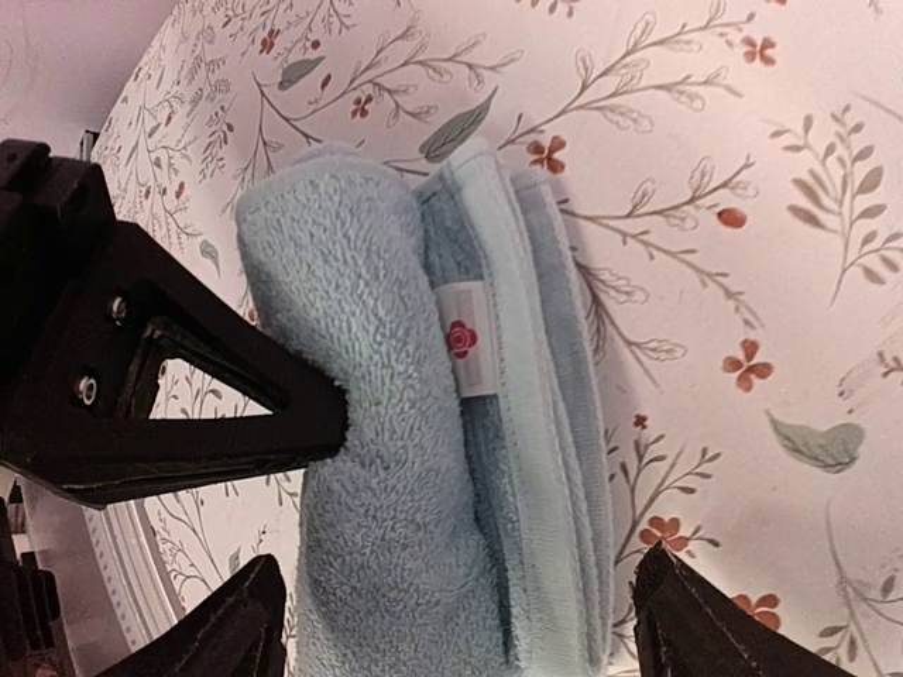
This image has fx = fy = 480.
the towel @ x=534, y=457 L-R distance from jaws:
0.7 inches to the right
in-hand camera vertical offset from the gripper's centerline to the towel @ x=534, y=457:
0.4 inches up
